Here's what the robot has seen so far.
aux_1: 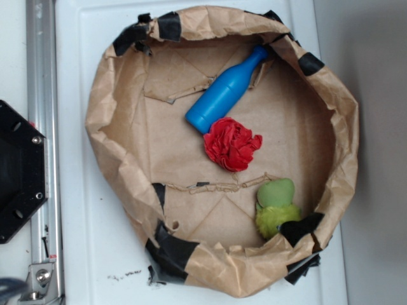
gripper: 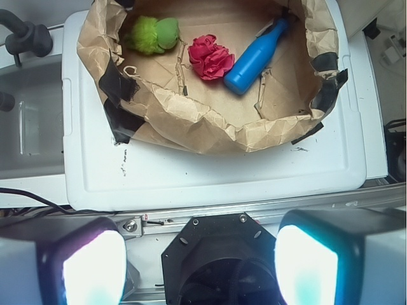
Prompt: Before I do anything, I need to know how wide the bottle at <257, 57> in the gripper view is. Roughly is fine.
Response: Approx. 34 mm

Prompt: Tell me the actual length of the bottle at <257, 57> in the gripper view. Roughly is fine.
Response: Approx. 117 mm

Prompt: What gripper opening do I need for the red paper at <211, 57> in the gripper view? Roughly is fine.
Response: Approx. 54 mm

